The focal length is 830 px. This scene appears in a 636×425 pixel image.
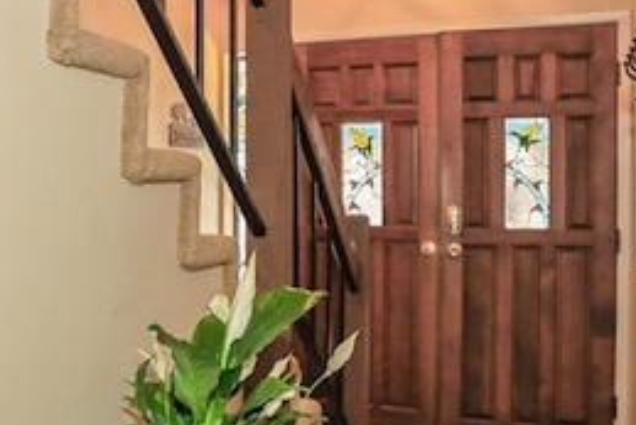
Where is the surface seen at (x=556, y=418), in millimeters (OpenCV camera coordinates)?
(1108, 989, 4226)

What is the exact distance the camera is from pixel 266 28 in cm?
205

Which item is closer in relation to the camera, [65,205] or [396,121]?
[65,205]

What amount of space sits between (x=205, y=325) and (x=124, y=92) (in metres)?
0.52

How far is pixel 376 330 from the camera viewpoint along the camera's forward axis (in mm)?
4421

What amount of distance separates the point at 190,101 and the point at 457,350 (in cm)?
296

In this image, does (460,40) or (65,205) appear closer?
(65,205)

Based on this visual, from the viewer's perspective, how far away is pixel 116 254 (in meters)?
1.59

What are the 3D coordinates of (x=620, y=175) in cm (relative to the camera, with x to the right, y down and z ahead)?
(135, -17, 411)

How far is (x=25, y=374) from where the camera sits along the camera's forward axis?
4.38ft

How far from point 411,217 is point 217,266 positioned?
2.50 meters

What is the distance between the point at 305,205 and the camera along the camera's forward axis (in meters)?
2.81

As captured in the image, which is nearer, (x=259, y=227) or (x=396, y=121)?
(x=259, y=227)

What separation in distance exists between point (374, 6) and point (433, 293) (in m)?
1.50

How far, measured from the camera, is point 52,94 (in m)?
1.40

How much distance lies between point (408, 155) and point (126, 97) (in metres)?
2.89

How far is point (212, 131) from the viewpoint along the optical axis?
170 centimetres

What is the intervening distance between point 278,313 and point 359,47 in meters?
3.15

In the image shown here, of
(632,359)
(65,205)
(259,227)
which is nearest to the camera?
(65,205)

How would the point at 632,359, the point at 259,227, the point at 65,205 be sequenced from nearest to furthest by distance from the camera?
1. the point at 65,205
2. the point at 259,227
3. the point at 632,359

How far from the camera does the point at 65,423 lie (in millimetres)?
1441

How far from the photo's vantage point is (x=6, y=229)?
128 cm

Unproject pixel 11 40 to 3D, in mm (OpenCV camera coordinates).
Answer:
(-501, -281, 1296)
